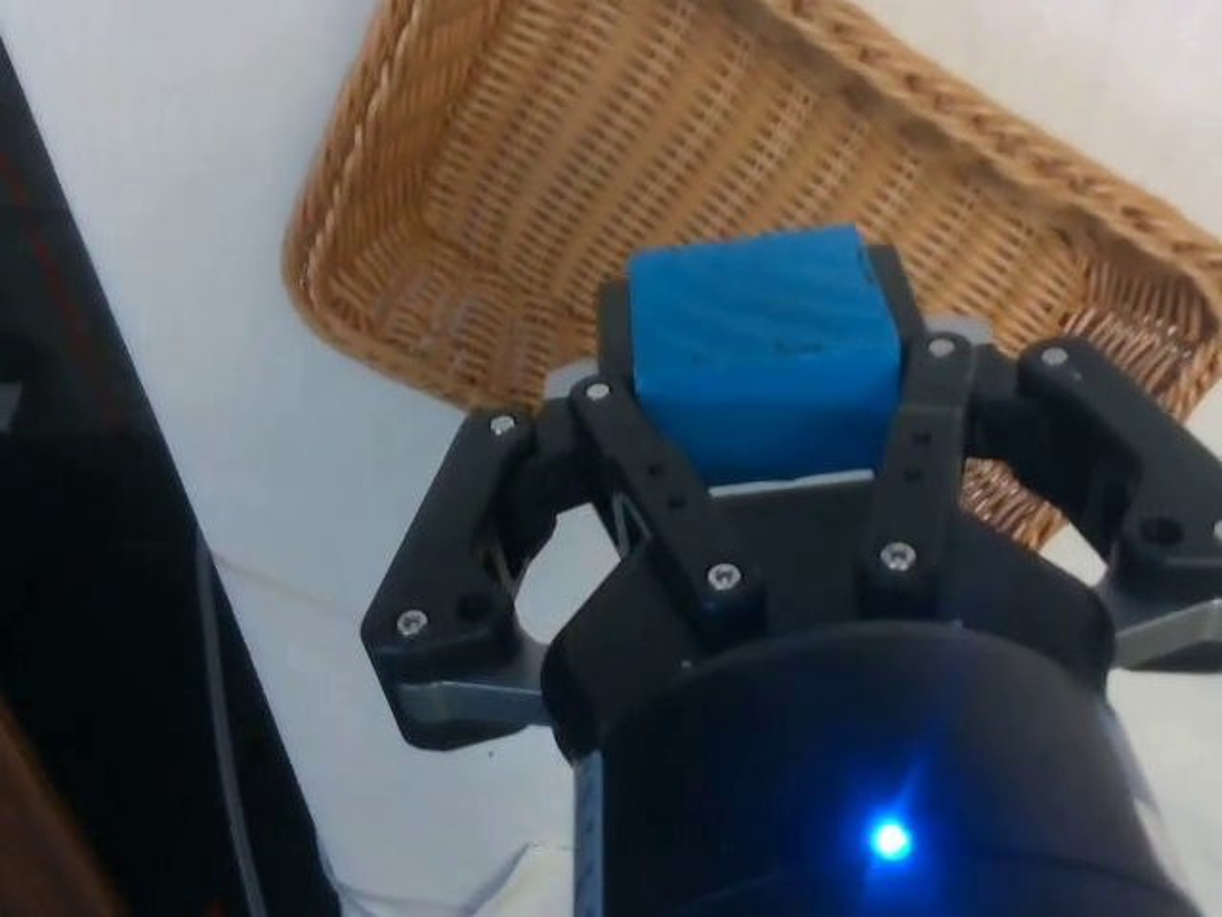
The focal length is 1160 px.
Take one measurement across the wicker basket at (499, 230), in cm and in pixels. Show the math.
Physical span: about 27.7 cm
Edges: (301, 196), (1176, 213)
Apparent span = sqrt((1176 - 301)^2 + (213 - 196)^2) = 875 px
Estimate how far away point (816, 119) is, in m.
0.402
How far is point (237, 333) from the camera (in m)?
0.499
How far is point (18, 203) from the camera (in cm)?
140.1
